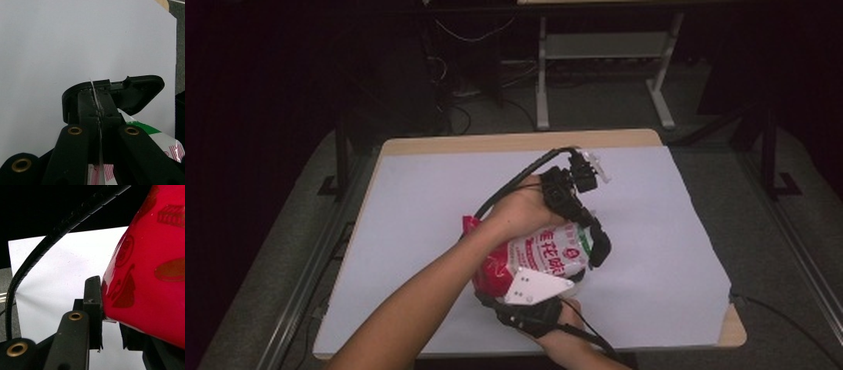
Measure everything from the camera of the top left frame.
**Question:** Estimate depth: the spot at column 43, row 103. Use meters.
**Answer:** approximately 0.254 m

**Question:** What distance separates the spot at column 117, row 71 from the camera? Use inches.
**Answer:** approximately 11.3 in

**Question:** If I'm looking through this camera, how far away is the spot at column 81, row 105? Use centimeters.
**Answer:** approximately 8.5 cm

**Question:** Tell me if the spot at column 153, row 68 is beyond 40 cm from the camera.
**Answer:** no

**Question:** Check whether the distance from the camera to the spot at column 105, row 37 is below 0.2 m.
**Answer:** no

